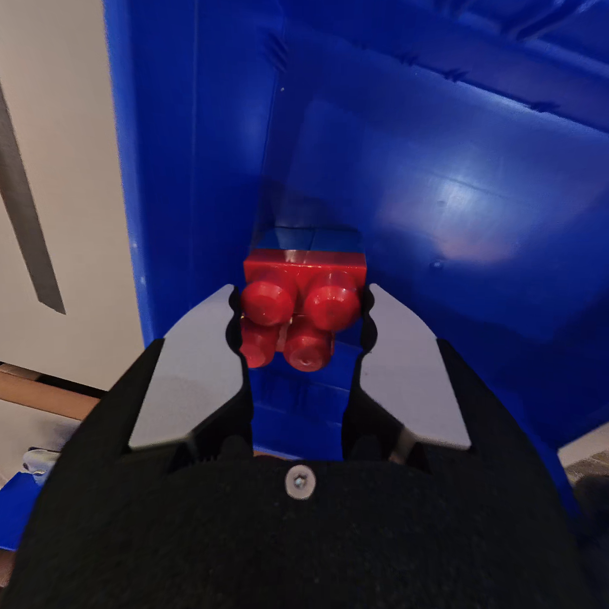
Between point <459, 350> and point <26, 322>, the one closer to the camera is point <459, 350>.
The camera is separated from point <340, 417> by 176 mm.
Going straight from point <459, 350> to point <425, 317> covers 49 mm.
